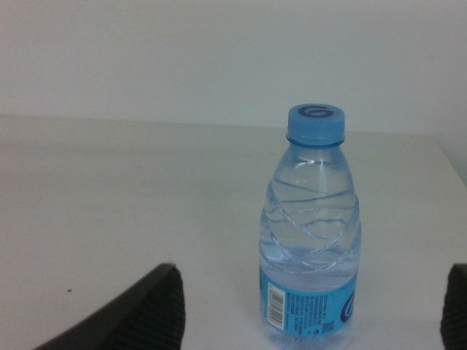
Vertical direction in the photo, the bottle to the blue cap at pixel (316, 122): up.
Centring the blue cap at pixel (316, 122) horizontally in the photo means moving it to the left.
